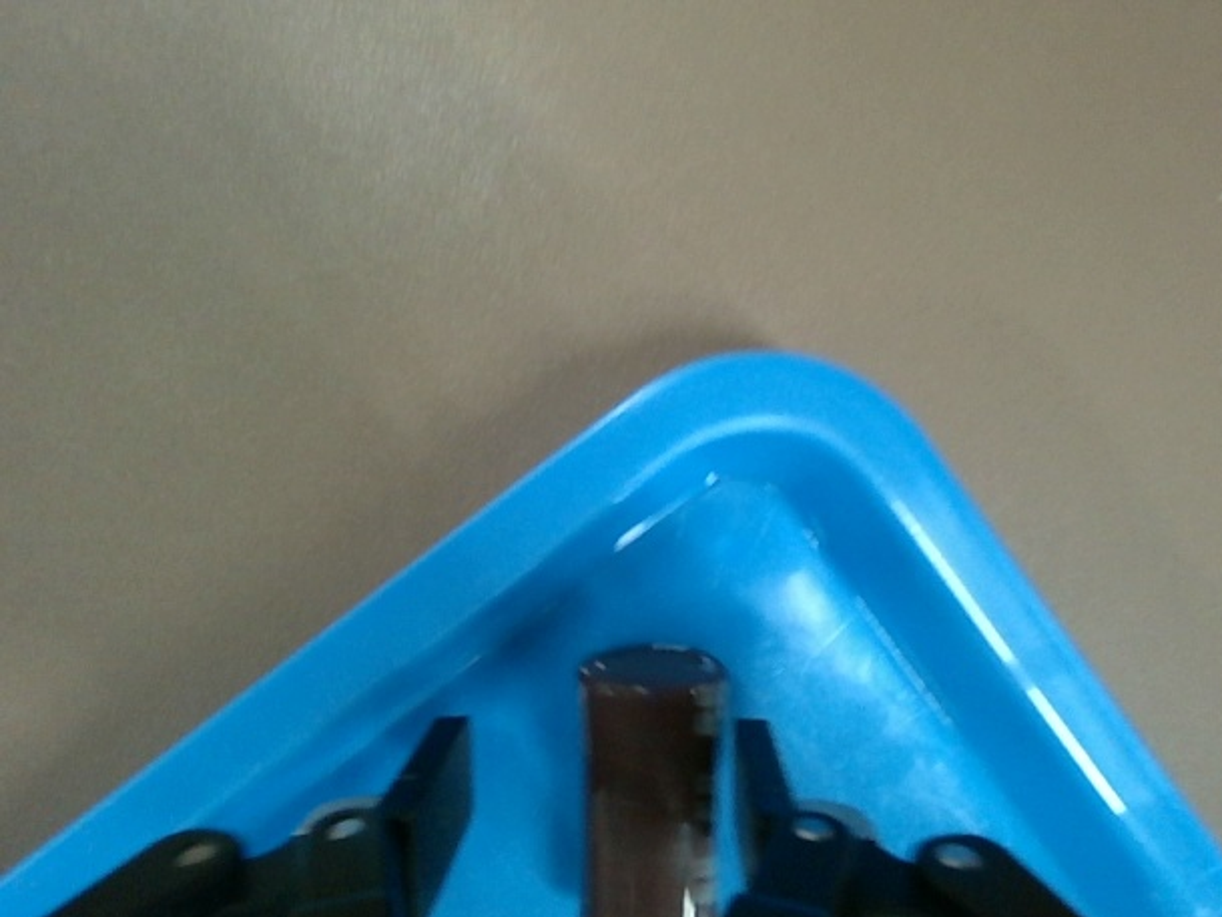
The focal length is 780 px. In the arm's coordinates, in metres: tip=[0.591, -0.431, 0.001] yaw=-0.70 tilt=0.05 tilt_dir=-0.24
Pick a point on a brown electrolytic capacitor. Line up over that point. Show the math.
Brown electrolytic capacitor: at (653, 697)
Going straight down, the gripper lands at: (599, 783)
Offset right in the picture ≈ 0.010 m
Offset up in the picture ≈ 0.027 m
Picture right, in the arm's axes = (cos(yaw), sin(yaw)) = (cos(-0.70), sin(-0.70)) = (0.765, -0.644)
Picture up, in the arm's axes = (-sin(yaw), cos(yaw)) = (0.644, 0.765)
Move = offset right · picture right + offset up · picture up = 0.010 · (0.765, -0.644) + 0.027 · (0.644, 0.765) = (0.025, 0.014) m
Goal = tip + move = (0.591, -0.431) + (0.025, 0.014) = (0.616, -0.417) m
Distance to move = √(0.025² + 0.014²) = 0.029 m
Lined up to begin with (within 0.02 m)? 0.029 ≥ 0.02, so no
